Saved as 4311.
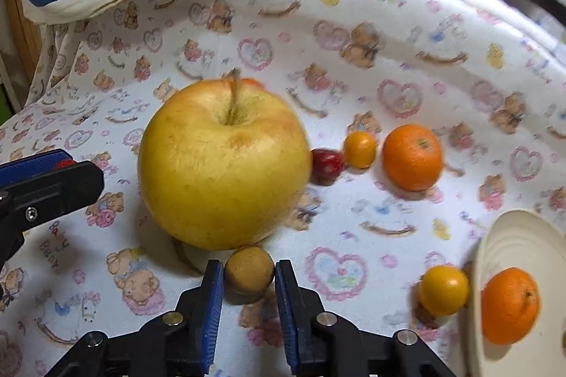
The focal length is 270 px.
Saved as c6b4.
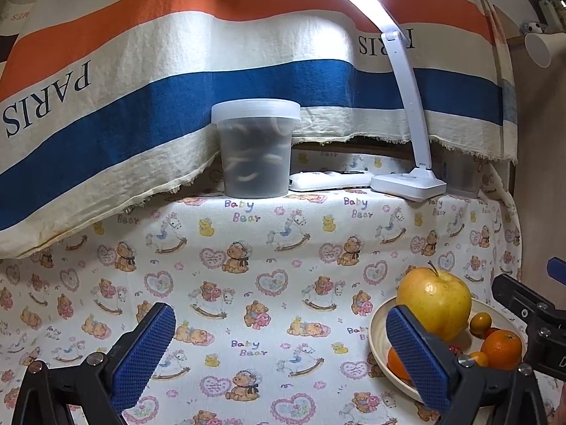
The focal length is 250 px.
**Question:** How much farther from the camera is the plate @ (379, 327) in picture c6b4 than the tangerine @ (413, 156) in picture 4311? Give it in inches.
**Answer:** 3.7

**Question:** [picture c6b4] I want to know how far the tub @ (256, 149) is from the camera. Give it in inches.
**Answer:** 10.0

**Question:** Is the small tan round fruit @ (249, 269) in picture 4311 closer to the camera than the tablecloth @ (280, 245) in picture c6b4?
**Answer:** yes

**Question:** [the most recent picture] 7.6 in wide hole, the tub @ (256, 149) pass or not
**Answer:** yes

